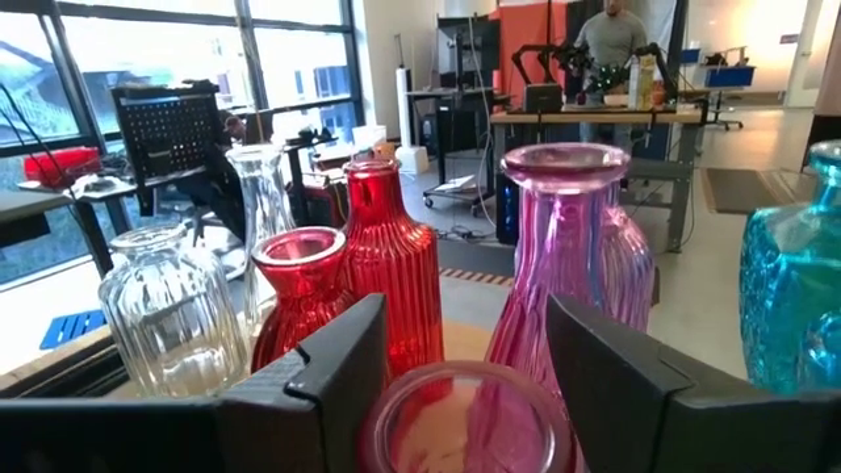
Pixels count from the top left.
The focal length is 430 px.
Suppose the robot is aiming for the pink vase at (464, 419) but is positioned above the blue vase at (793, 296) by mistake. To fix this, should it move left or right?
Left.
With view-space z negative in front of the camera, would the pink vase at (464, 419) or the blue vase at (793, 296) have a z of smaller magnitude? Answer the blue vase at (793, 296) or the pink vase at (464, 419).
The pink vase.
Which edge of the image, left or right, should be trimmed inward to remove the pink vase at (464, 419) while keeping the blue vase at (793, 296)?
Left.
